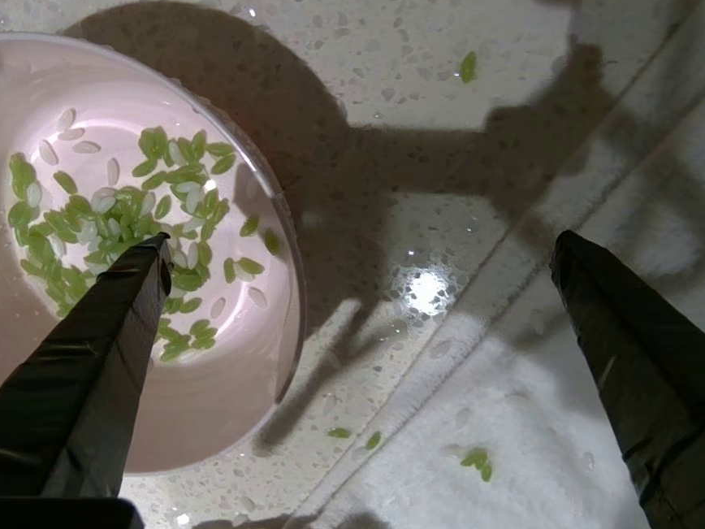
The distance between the lens and the cloth at (x=518, y=448) is 0.184 m.
Pixel (x=313, y=133) appears at a camera distance of 0.153 m.
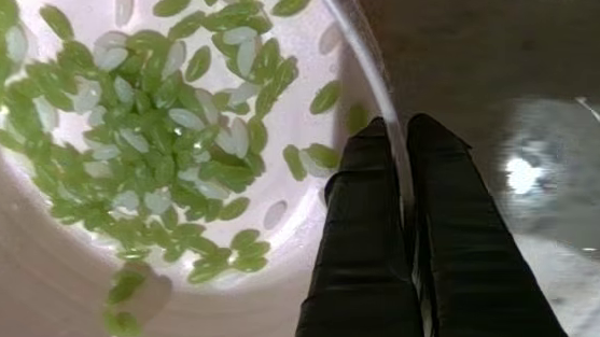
The distance between the lens and pixel (x=557, y=281) is 0.153 m.
Pixel (x=587, y=258) appears at a camera distance of 0.148 m.
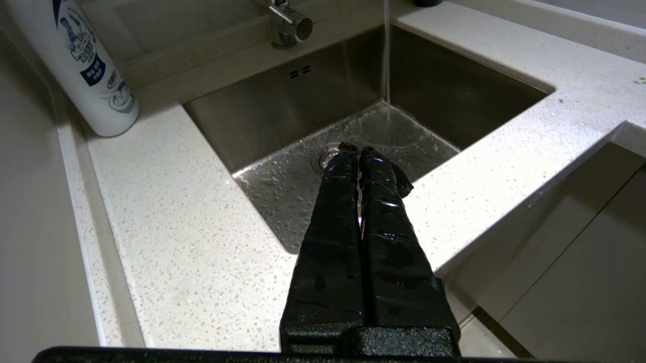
The distance between the lens and the sink at (x=262, y=116) is 0.691 m.
Pixel (x=625, y=56) appears at a camera distance of 0.560 m.
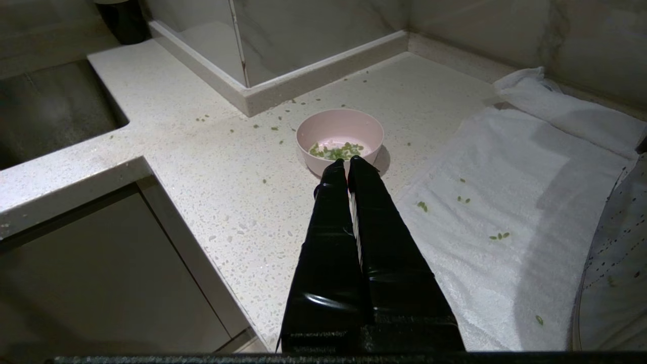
The distance between the lens and the pale pink bowl at (x=340, y=132) is 0.497 m.
Pixel (x=512, y=292) appears at a camera distance of 0.315 m.
